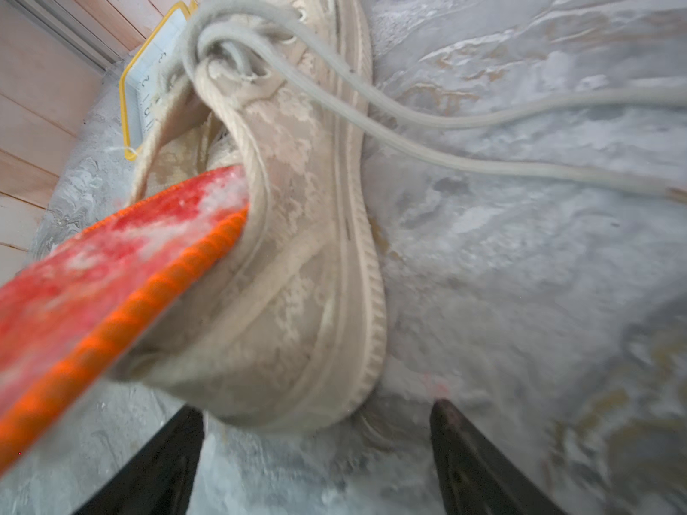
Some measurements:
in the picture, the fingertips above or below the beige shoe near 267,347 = Below.
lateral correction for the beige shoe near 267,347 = Left.
